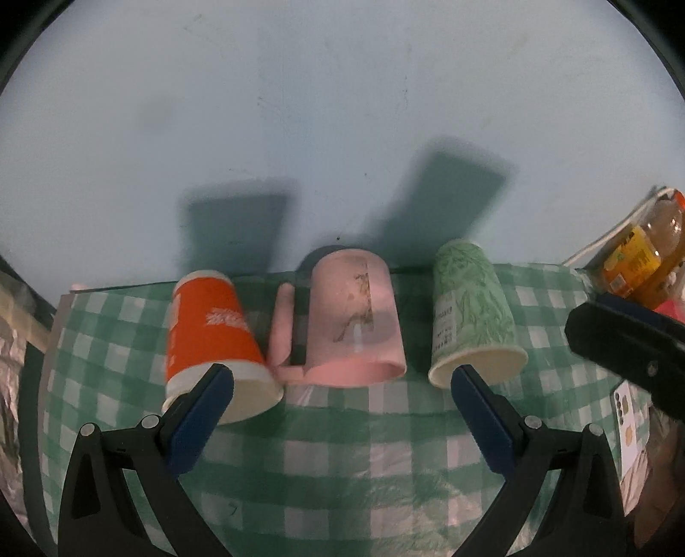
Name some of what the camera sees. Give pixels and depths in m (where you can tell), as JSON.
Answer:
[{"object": "drink bottle", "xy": [638, 261]}, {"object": "green checked cloth", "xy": [342, 467], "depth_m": 0.176}, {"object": "green paper cup", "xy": [471, 317], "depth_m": 0.177}, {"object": "orange paper cup", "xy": [212, 338], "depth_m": 0.152}, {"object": "handle", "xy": [283, 325], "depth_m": 0.220}]

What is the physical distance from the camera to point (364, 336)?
0.540 feet

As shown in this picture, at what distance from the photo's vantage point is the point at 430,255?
10.82 inches

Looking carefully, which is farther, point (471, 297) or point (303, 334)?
point (303, 334)

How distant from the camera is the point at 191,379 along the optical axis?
0.129 m

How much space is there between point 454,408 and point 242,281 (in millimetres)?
242

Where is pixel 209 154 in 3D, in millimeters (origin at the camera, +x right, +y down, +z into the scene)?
(-93, -95, 153)

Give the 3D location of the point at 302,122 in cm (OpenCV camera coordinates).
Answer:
(-2.5, -10.7, 14.6)

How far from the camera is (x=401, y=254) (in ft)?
0.885

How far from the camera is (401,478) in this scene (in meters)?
0.173

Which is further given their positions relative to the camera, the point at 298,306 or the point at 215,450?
the point at 298,306

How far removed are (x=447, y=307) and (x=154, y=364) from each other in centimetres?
27.2

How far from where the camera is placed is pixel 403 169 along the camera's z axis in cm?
18.4

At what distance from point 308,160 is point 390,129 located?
0.062 metres

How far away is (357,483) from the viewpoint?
0.169 m

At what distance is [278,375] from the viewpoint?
191mm

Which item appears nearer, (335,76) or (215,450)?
(335,76)

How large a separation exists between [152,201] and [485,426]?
26.1 cm
